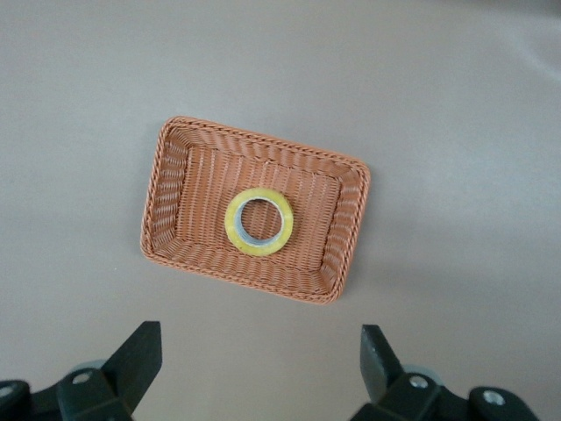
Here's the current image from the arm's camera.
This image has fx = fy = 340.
Input: Give your best guess for how wide the basket @ (207, 161) is. Reply in plain English.
Output: 0.244 meters wide.
Input: Could you tell me how long the basket @ (207, 161) is in the real world? Reply in plain English.
Output: close to 0.346 meters
